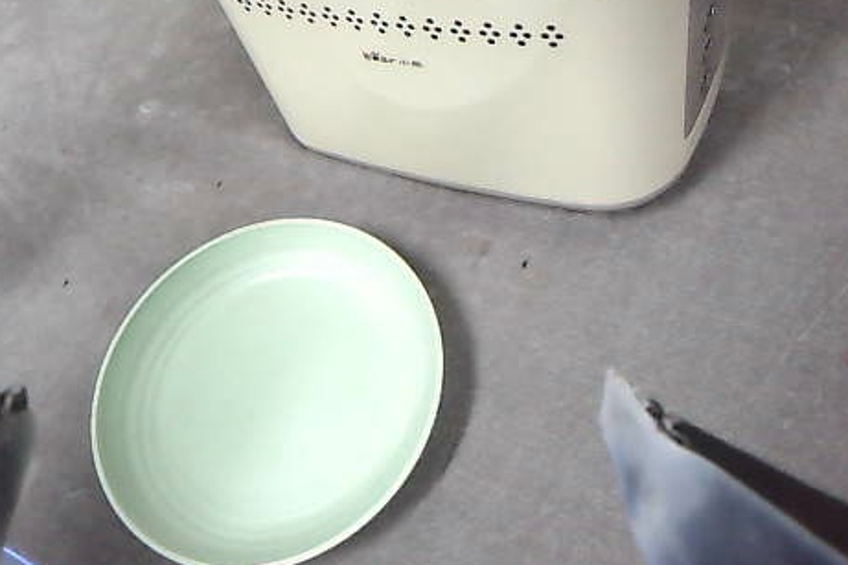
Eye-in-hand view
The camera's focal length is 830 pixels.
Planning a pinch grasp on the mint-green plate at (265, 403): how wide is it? 197 millimeters, roughly.
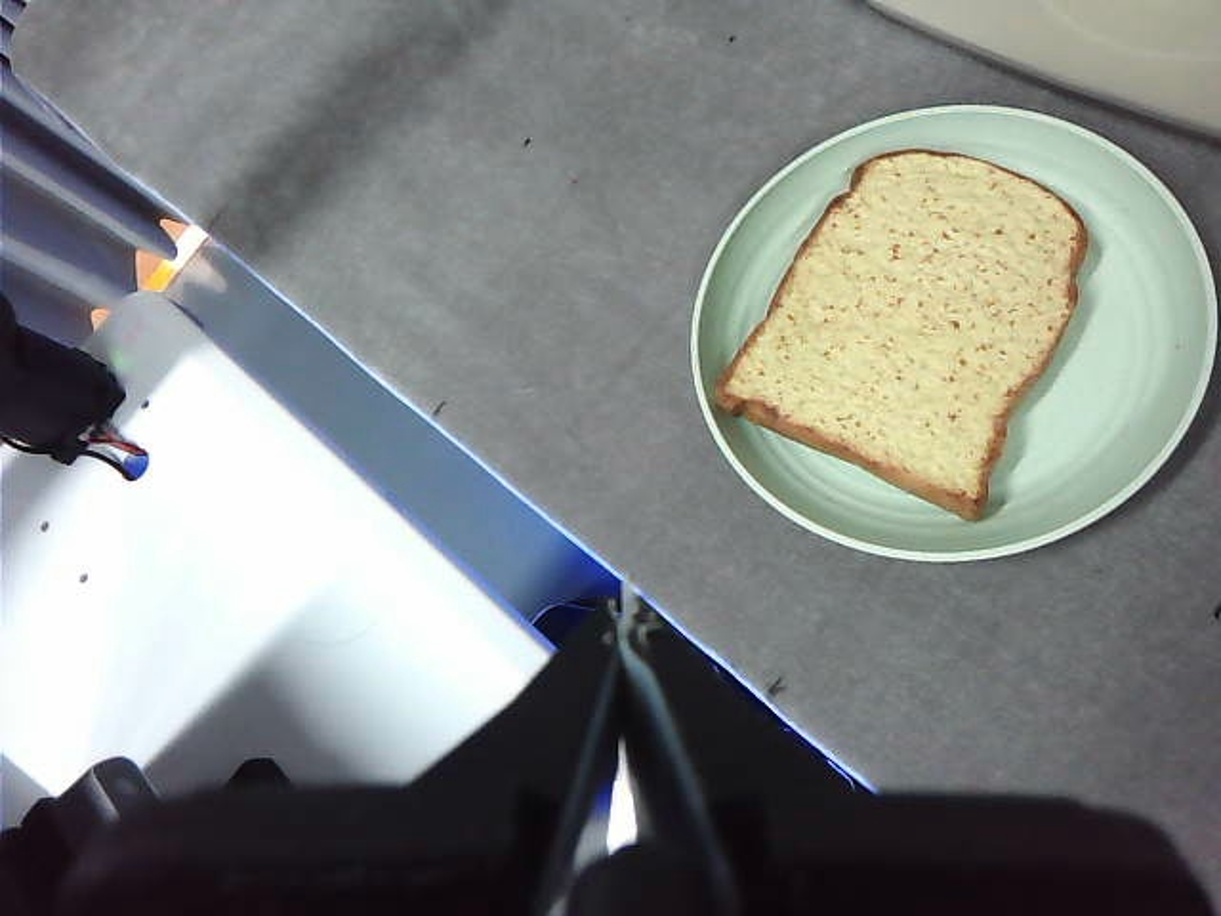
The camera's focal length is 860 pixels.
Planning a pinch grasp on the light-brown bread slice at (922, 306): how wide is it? 110 millimeters, roughly.
